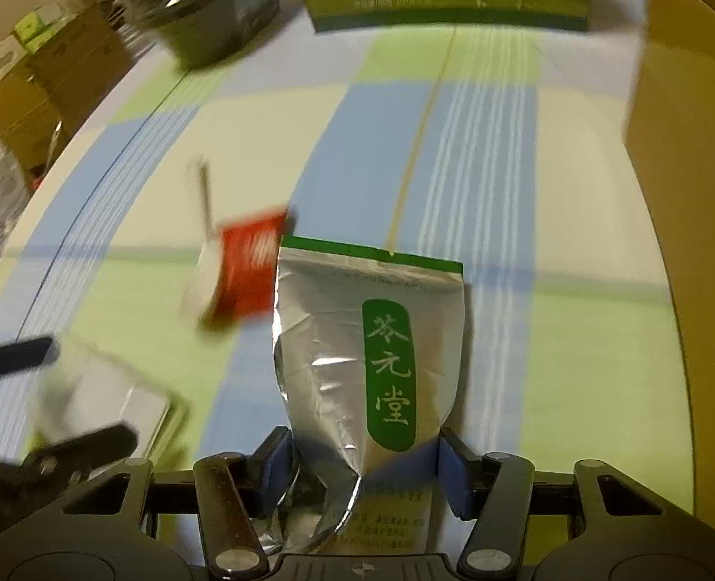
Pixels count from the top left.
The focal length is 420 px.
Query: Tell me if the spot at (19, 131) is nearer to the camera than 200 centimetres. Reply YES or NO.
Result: YES.
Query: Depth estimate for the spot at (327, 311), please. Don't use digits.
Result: Thirteen centimetres.
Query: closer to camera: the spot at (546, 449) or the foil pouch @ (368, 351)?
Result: The foil pouch @ (368, 351).
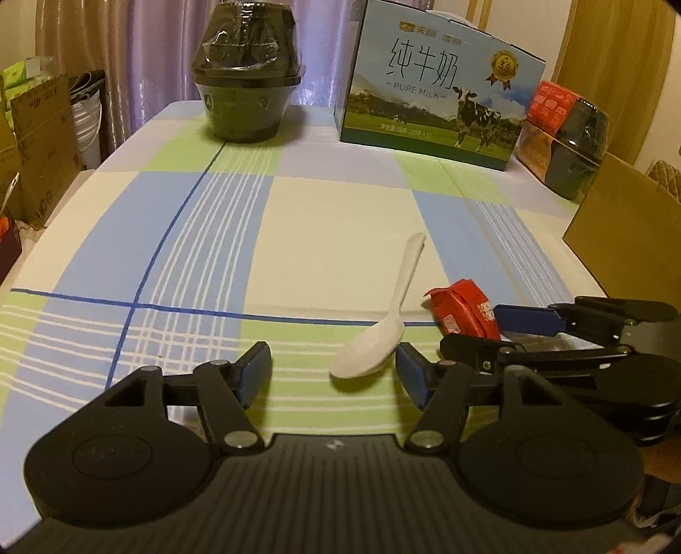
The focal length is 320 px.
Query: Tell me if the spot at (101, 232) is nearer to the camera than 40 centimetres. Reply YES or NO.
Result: YES.
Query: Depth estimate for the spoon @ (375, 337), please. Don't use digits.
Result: Sixteen centimetres.
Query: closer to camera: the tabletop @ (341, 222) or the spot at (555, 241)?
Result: The tabletop @ (341, 222).
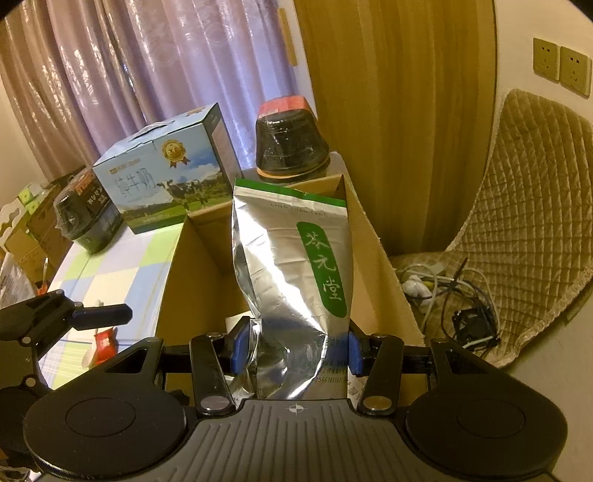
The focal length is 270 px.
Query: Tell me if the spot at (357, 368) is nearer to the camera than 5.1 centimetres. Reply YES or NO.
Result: NO.
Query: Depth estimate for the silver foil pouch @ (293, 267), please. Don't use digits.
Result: Twelve centimetres.
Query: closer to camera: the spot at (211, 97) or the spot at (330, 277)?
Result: The spot at (330, 277).
